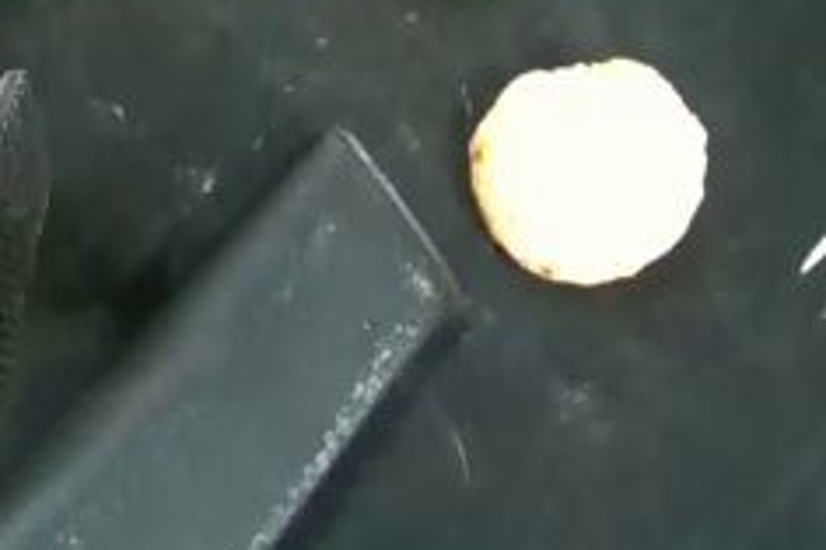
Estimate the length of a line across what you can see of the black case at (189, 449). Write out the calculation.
Physical size ~ 6.1 cm
Edges: (105, 388), (292, 523)
Size in the image = sqrt((292 - 105)**2 + (523 - 388)**2) = 231 px
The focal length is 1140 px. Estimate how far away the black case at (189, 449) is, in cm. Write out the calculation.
Depth = focal length * physical size / size in the image = 1140 * 6.1 / 231 = 30.1 cm
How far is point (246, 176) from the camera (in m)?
0.364
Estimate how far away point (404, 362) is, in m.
0.328
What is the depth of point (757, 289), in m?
0.412
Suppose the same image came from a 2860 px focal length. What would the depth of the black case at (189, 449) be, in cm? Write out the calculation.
Depth = focal length * physical size / size in the image = 2860 * 6.1 / 231 = 75.5 cm
